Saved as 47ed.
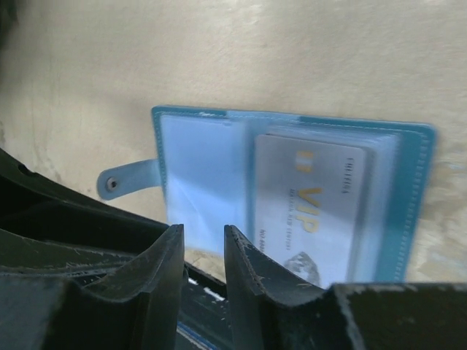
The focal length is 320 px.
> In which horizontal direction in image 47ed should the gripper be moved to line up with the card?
Right.
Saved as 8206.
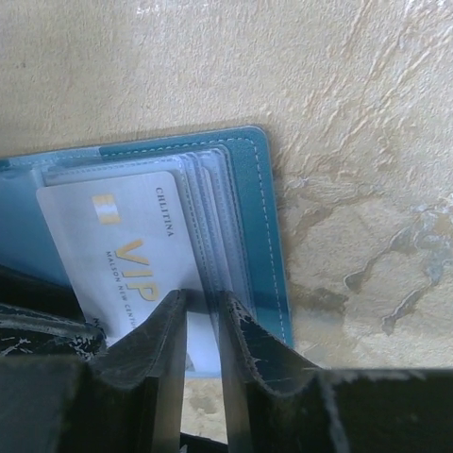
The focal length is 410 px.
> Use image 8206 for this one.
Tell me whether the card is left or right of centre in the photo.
Left.
